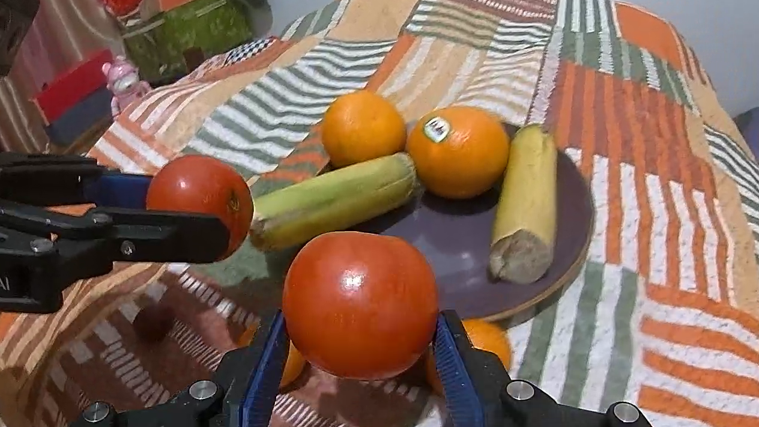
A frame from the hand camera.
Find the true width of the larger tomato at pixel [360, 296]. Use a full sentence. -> From the image, the width of the larger tomato at pixel [360, 296] is estimated at 47 mm.
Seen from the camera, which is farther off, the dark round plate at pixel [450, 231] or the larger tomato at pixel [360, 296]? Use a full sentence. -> Ranking the dark round plate at pixel [450, 231] and the larger tomato at pixel [360, 296] by depth, the farther comes out as the dark round plate.
